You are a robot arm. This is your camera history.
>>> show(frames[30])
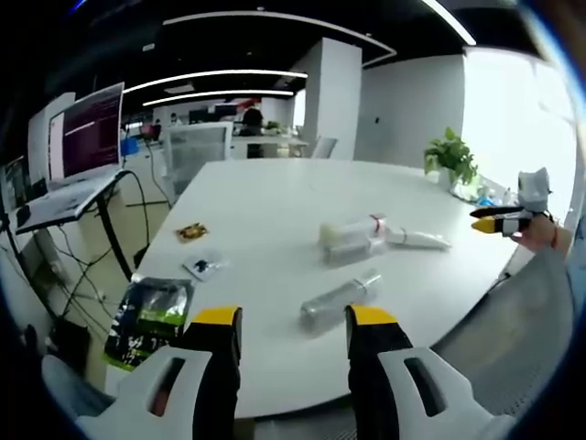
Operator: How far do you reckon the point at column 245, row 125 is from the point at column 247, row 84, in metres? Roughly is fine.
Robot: 1.97
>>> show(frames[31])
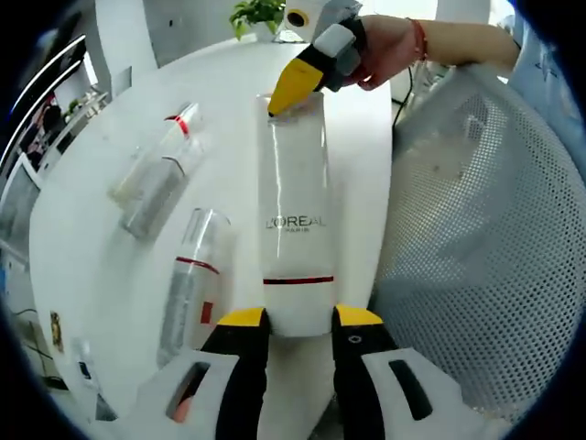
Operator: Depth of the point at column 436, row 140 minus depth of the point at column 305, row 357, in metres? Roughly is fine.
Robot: 0.05
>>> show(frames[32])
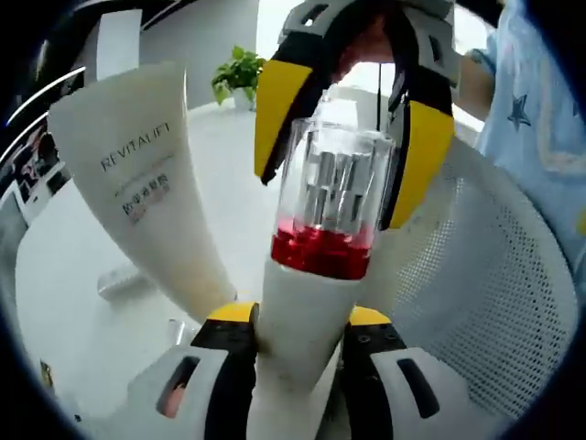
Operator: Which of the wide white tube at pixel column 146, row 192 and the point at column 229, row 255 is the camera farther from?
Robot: point at column 229, row 255
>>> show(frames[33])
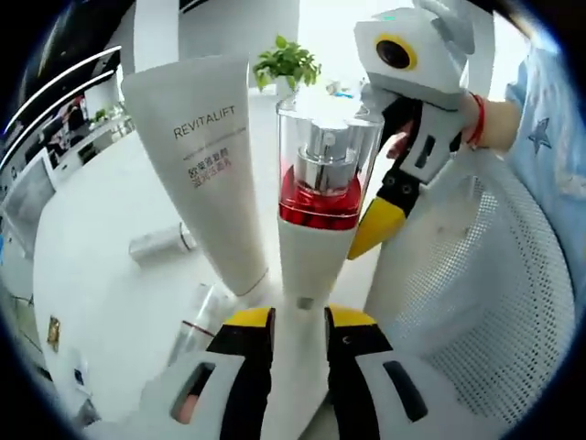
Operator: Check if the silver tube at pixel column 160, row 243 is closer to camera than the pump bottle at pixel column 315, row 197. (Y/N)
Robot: N.
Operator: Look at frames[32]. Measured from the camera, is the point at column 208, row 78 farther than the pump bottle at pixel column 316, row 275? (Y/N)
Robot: Y.
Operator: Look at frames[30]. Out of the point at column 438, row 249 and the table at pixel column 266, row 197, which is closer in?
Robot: point at column 438, row 249
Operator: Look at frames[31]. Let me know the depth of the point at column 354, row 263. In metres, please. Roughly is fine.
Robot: 0.14
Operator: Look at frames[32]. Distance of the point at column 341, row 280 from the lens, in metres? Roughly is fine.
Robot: 0.06
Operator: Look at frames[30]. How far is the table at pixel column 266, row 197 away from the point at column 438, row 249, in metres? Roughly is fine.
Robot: 0.47
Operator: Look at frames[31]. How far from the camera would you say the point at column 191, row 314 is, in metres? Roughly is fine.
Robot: 0.09
